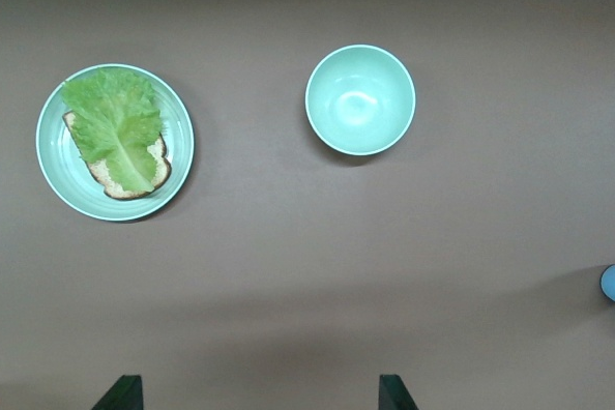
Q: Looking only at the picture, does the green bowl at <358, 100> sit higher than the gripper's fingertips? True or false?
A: True.
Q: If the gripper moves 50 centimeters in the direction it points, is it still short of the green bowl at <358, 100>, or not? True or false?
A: False.
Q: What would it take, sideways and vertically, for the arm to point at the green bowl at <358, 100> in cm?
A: right: 10.4 / up: 20.2
